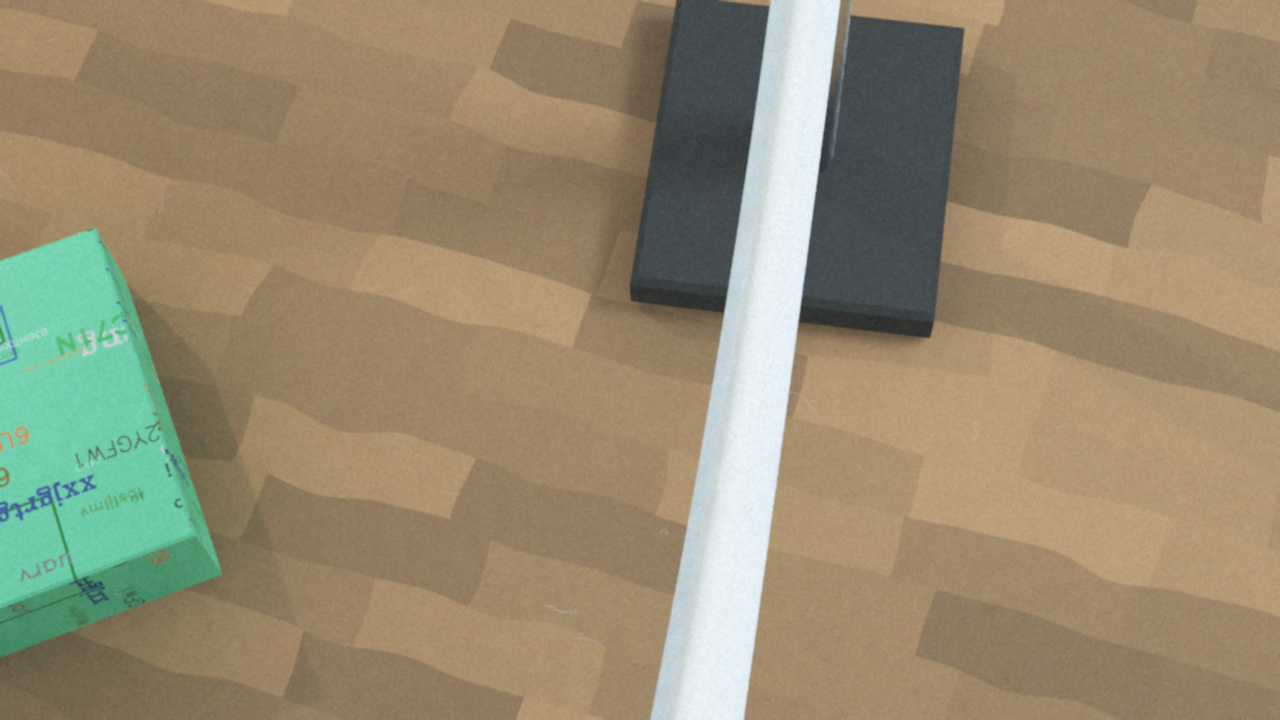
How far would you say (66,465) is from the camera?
0.556m

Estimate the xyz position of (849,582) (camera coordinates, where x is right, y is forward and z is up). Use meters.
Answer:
(0.056, 0.575, -0.059)

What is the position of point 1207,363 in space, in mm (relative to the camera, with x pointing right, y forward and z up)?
(156, 597, -1)

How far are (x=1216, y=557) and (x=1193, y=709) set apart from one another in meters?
0.042

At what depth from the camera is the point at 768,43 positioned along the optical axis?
433mm

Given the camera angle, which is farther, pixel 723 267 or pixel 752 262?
pixel 723 267

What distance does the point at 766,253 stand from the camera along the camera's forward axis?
1.260ft

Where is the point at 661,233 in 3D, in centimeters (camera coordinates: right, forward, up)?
(0.6, 59.9, 3.5)

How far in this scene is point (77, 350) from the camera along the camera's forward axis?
56.8cm

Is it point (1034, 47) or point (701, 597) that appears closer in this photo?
point (701, 597)

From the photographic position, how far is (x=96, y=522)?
550 mm

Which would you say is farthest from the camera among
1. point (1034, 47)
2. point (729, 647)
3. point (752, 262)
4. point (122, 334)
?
point (1034, 47)

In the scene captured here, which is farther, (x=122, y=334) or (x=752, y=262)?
(x=122, y=334)

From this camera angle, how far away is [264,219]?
62.1cm

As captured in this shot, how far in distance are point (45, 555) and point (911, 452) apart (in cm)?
22.9

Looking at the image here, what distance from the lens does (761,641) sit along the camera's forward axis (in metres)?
0.569

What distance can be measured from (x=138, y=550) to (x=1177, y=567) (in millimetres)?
270

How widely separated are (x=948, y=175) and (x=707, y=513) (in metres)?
0.296

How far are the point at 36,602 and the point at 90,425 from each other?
4.7 centimetres

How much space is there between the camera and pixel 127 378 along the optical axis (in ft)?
1.854

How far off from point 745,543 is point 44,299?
0.284m

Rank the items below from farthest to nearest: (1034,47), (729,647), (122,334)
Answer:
(1034,47), (122,334), (729,647)

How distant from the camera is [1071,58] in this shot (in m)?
0.635
